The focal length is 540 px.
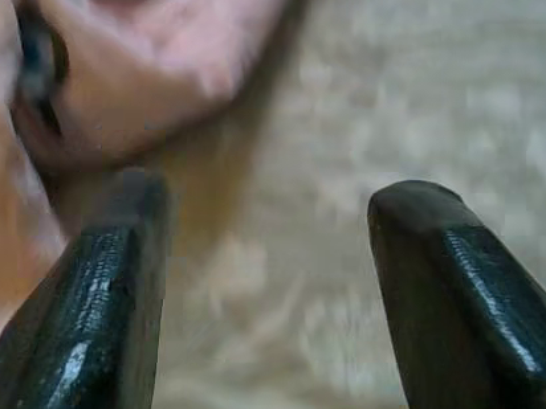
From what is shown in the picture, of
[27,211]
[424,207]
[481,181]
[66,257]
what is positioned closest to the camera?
[66,257]

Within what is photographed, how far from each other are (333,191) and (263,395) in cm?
13.4

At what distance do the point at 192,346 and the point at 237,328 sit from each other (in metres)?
0.028

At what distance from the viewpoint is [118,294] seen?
0.204 feet

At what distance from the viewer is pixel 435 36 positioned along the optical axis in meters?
0.417

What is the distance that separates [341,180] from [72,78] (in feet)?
0.592

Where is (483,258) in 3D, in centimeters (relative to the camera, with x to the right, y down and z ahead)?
(2.7, 0.7, 7.1)

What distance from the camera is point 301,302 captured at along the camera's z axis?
0.321 metres

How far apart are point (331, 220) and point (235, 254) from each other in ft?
0.215

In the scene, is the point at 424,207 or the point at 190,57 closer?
the point at 424,207

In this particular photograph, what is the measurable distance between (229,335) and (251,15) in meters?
0.207

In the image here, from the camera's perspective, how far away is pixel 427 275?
0.253 feet

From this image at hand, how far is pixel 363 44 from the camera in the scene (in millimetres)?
410

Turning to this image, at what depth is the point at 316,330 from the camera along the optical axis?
0.313 m

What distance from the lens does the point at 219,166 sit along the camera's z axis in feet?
1.175

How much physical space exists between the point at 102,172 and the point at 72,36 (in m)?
0.096

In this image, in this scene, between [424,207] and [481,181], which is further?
[481,181]

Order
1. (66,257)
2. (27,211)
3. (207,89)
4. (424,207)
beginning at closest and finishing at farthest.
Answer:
(66,257) < (424,207) < (27,211) < (207,89)

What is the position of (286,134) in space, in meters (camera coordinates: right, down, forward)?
(0.009, -0.049, 0.371)

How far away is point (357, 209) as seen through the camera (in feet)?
1.144

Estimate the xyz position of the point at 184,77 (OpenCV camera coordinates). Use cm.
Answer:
(-5.2, -7.5, 30.7)

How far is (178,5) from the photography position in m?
0.353

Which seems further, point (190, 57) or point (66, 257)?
point (190, 57)
